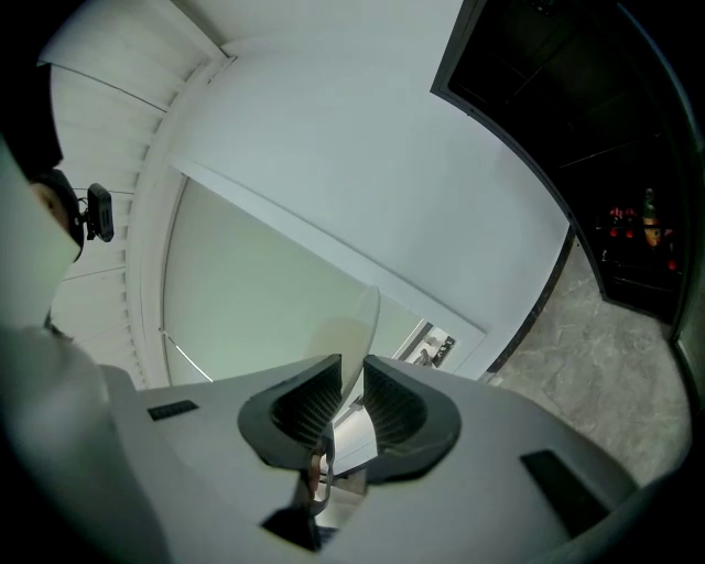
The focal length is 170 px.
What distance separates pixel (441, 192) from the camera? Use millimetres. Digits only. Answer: 536
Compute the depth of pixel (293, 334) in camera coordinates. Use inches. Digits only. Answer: 39.0
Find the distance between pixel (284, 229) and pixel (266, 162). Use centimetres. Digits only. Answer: 33.3
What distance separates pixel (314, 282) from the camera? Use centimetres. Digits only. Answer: 91.6
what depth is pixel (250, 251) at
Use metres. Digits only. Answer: 0.935
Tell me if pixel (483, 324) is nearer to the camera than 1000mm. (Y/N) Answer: Y
